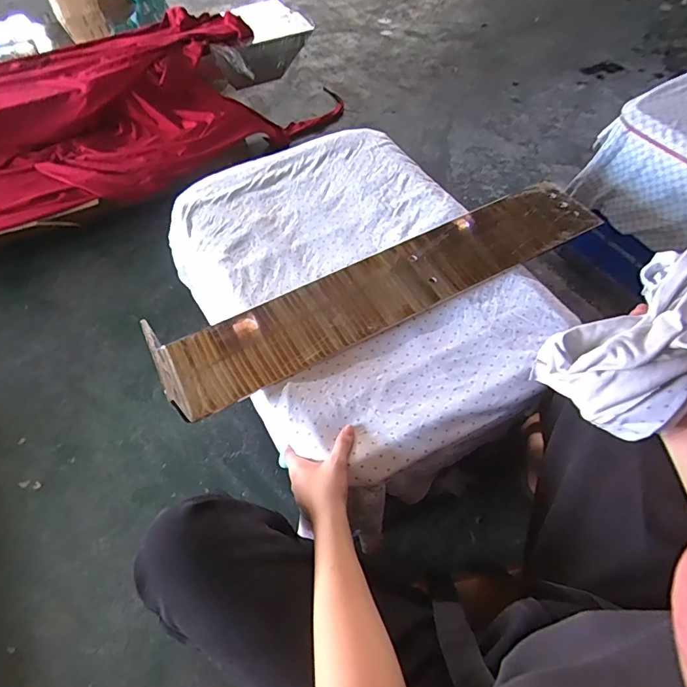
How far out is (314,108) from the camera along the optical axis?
1.531m

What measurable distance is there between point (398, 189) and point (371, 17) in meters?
1.542

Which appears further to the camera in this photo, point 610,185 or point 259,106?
point 259,106

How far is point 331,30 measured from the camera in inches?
70.73

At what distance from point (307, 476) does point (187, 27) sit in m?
1.427

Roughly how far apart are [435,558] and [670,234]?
767 mm

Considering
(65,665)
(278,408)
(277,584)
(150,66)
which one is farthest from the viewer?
(150,66)

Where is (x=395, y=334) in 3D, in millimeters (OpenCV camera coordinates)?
(70, -13, 622)

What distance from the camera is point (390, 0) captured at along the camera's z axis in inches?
76.51

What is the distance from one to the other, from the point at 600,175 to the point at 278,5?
1062 mm

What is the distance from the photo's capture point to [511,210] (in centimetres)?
73.6

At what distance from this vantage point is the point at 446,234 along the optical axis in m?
0.695

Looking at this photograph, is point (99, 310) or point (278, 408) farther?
point (99, 310)

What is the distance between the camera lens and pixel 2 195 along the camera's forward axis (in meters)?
1.108

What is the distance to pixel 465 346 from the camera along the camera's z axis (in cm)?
61.1

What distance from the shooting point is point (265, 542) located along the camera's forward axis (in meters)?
0.454

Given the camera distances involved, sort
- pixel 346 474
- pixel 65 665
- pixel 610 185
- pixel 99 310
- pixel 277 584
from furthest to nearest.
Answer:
pixel 99 310, pixel 610 185, pixel 65 665, pixel 346 474, pixel 277 584

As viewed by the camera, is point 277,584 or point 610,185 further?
point 610,185

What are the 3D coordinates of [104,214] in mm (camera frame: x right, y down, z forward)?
(-650, -350, 1185)

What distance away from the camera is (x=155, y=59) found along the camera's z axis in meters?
1.221

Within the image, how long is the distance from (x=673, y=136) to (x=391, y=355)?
703mm

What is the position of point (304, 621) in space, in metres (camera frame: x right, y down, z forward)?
(-0.035, 0.251, 0.408)

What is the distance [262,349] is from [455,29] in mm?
1833
